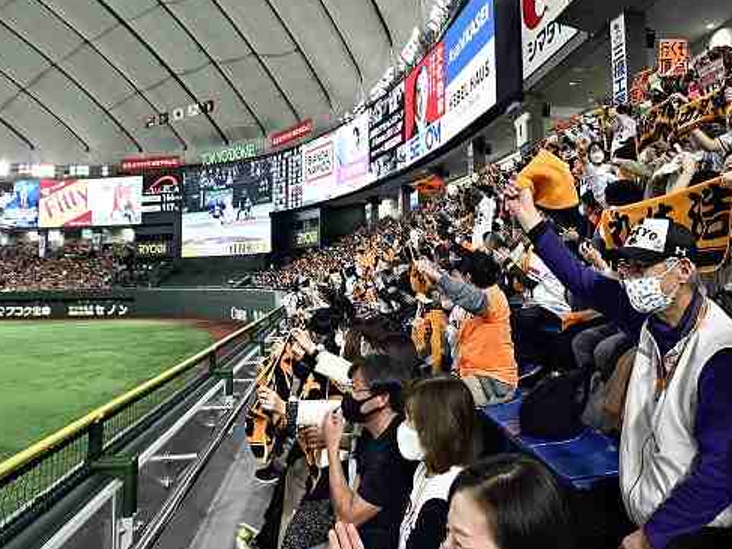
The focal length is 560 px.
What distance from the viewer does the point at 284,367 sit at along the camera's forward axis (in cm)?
485

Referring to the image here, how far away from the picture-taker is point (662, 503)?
1676 millimetres

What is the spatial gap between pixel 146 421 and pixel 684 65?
849cm

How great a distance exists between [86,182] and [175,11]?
57.7 feet

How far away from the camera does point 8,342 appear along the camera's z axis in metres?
20.6

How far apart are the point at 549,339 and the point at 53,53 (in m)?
39.2

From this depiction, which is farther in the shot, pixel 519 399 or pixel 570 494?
pixel 519 399

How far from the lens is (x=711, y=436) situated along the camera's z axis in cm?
158

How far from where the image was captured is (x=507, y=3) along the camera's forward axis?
46.2ft

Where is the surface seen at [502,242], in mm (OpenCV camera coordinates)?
(1494, -341, 5891)

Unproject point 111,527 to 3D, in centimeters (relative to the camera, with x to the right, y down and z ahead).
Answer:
(-143, 146, 347)

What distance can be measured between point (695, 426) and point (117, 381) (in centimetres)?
1299

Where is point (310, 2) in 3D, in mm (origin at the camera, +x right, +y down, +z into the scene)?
(-2329, -12211, 25868)

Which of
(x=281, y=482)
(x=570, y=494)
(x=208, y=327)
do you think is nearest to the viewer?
(x=570, y=494)

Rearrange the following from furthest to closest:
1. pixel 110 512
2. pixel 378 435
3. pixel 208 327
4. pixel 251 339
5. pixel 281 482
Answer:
pixel 208 327 → pixel 251 339 → pixel 281 482 → pixel 110 512 → pixel 378 435

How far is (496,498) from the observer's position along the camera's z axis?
1.22 meters

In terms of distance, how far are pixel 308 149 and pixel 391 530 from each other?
32499mm

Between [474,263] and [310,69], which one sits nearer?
[474,263]

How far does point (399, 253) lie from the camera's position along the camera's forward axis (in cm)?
974

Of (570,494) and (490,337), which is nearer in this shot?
(570,494)

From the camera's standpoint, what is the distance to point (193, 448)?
541cm

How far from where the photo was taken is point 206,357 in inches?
268

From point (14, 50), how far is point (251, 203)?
1556cm
